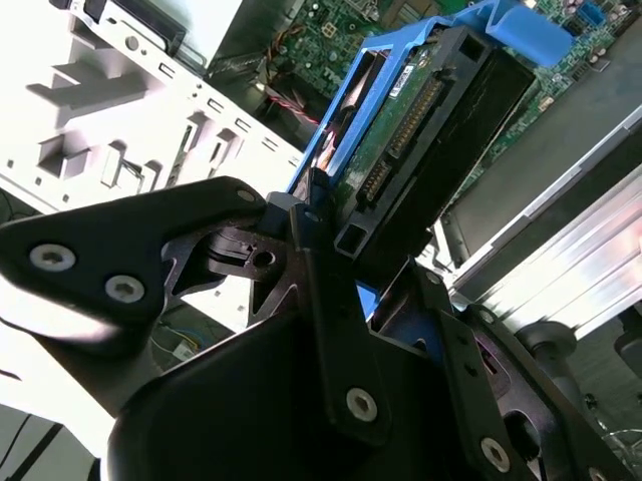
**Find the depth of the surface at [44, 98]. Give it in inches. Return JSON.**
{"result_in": 12.2}

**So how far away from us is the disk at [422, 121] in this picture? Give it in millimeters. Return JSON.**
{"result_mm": 112}

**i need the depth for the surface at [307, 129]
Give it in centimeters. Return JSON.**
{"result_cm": 27.7}

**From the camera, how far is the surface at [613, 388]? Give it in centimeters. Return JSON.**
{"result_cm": 156.8}

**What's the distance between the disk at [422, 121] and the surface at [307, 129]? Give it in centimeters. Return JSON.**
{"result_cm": 17.5}

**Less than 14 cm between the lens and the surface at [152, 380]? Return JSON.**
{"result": true}

